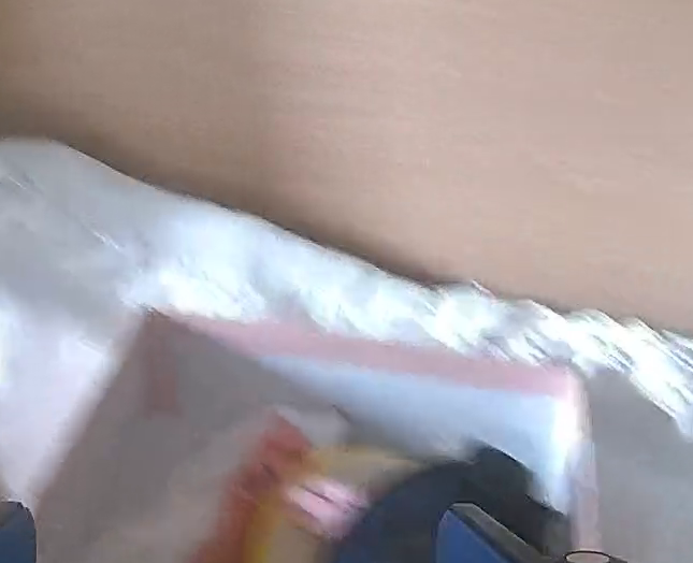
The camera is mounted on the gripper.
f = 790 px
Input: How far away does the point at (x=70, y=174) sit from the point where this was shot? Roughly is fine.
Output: about 395 millimetres
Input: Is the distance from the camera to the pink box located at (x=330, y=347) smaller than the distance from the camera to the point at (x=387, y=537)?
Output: no
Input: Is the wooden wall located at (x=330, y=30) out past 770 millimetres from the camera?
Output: no
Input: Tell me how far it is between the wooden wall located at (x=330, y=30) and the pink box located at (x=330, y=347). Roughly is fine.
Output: about 146 millimetres
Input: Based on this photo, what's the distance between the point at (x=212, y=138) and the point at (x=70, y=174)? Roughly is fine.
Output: about 76 millimetres
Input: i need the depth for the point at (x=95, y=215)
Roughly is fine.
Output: about 390 millimetres
